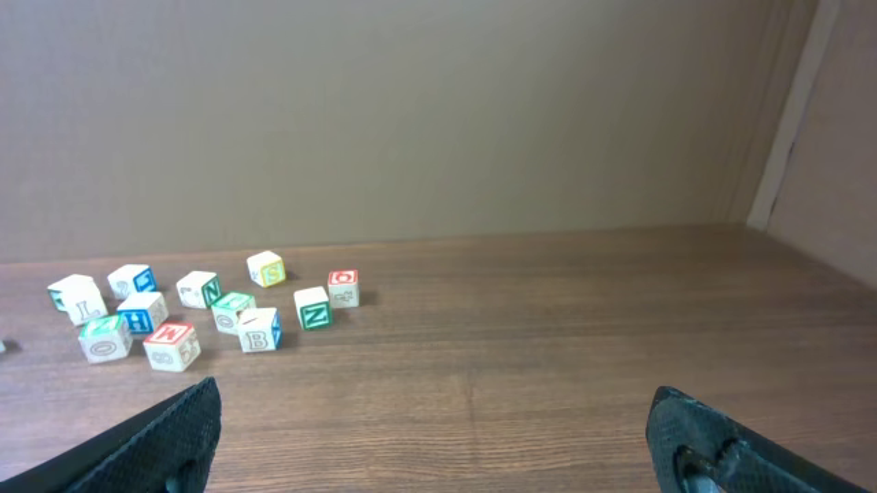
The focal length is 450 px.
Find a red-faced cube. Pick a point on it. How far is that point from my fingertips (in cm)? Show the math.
Where the fingertips would meet: pixel (433, 408), depth ≈ 9.5 cm
Red-faced cube: pixel (171, 347), depth ≈ 38.1 cm
Ahead = object depth - fingertip depth = 38.1 - 9.5 = 28.6 cm
Right of the fingertips ≈ -22.6 cm
Down from the fingertips ≈ 5.3 cm
Straight-line distance = sqrt(ahead^2 + right^2 + down^2) = sqrt(28.6^2 + (-22.6)^2 + 5.3^2) = 36.8 cm
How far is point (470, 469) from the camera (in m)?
0.296
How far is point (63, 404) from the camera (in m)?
0.356
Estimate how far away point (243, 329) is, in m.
0.402
